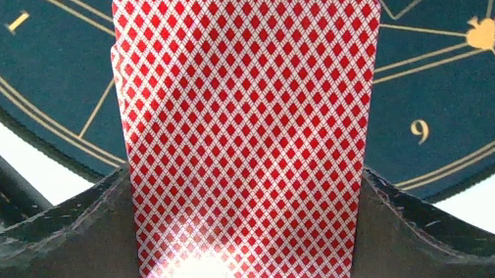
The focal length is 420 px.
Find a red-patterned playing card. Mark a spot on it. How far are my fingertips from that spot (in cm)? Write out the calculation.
Where the fingertips would meet: pixel (244, 162), depth ~ 14.9 cm
Red-patterned playing card: pixel (244, 68), depth ~ 10.3 cm
Ahead = object depth - fingertip depth = 10.3 - 14.9 = -4.6 cm
Right of the fingertips ~ 0.0 cm
Down from the fingertips ~ -2.9 cm
Total distance = sqrt(ahead**2 + right**2 + down**2) = sqrt((-4.6)**2 + 0.0**2 + (-2.9)**2) = 5.4 cm
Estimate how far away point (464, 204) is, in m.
0.312
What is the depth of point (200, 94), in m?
0.106
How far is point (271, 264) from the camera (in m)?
0.122
